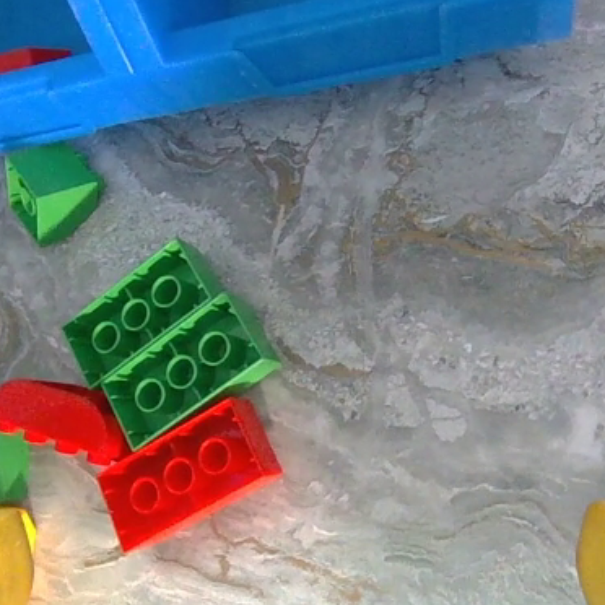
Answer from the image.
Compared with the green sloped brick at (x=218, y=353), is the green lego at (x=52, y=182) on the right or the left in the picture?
Left
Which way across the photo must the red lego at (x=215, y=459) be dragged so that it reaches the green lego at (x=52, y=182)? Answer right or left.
Left
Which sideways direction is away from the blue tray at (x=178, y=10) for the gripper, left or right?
Right
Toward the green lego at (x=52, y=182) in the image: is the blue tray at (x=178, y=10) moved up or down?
Down
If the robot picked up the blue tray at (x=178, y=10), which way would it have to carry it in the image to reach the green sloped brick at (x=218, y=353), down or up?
Down
